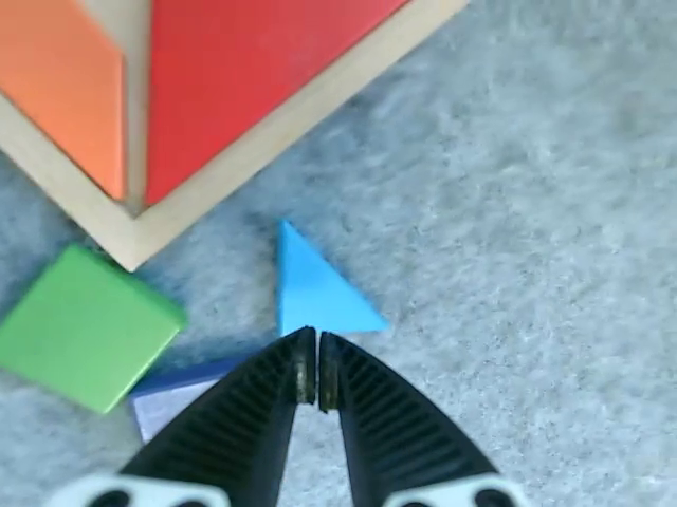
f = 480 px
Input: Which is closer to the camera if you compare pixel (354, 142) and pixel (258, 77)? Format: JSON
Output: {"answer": "pixel (258, 77)"}
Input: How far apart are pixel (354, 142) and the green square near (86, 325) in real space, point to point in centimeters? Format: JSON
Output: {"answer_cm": 8.6}
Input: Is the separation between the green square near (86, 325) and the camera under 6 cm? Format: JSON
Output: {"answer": false}
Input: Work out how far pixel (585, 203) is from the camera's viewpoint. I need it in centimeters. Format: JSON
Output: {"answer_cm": 16.4}
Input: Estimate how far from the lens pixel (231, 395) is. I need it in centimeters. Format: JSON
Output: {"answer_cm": 9.7}
